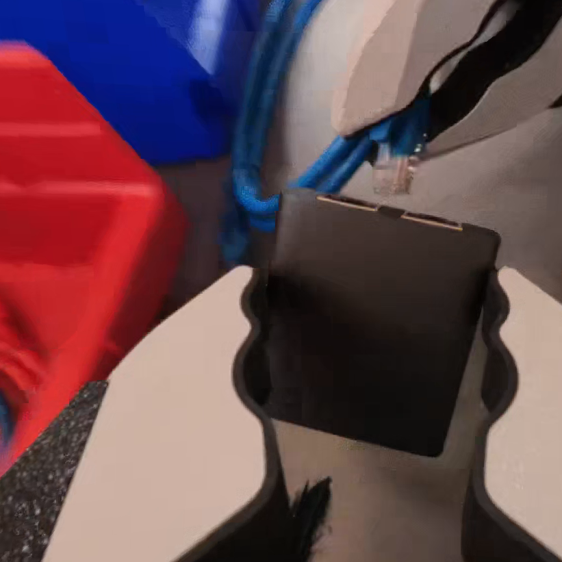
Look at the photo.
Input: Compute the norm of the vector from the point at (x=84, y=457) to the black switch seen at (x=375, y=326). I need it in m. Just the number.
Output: 0.073
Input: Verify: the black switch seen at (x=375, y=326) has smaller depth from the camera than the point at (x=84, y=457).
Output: No
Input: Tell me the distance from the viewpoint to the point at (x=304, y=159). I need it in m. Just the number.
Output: 0.272
